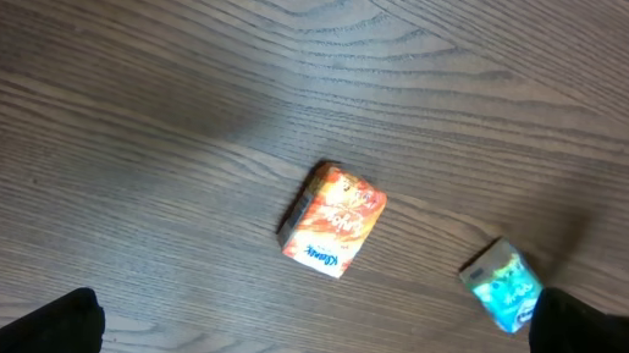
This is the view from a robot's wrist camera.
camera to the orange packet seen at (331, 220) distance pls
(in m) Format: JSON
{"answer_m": 0.287}
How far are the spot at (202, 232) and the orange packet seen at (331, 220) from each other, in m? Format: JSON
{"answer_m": 0.099}
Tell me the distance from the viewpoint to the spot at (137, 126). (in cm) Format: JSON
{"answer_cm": 26.3}
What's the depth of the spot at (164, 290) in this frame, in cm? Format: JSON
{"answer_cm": 30.7}
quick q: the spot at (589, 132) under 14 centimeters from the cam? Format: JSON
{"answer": false}
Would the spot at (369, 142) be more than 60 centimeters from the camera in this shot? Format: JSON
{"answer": false}
